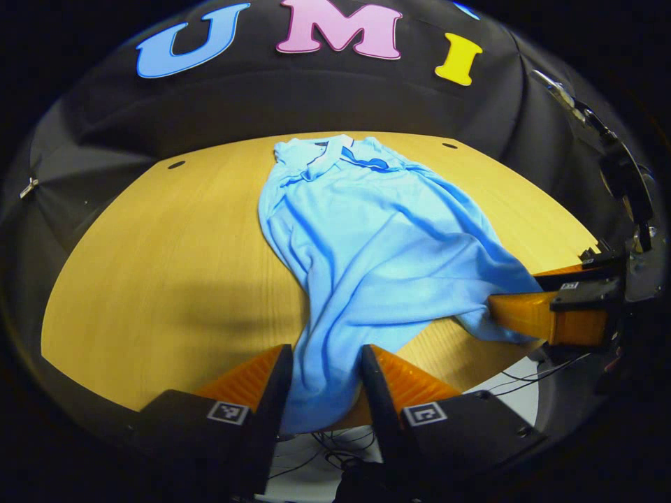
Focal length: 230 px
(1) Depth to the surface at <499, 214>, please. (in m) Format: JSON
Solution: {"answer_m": 0.283}
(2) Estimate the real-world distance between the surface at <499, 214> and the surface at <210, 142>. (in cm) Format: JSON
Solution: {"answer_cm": 74.9}
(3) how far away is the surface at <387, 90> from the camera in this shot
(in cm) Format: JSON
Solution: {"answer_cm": 48.0}
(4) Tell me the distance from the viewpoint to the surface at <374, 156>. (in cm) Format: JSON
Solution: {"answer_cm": 40.8}
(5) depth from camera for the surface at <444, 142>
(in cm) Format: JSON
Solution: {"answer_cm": 59.3}
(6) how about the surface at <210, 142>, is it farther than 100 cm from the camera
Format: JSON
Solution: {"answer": false}
